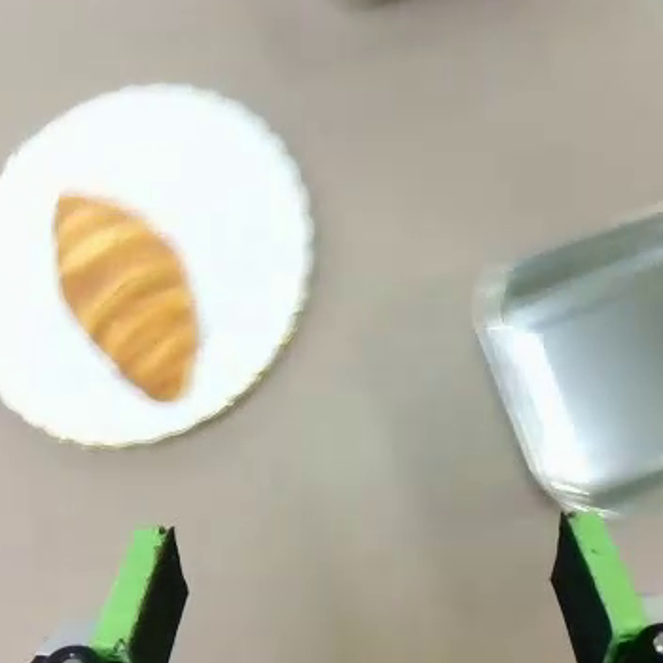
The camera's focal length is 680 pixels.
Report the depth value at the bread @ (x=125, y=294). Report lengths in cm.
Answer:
34.5 cm.
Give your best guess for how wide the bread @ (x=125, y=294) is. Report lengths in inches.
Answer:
2.6 in.
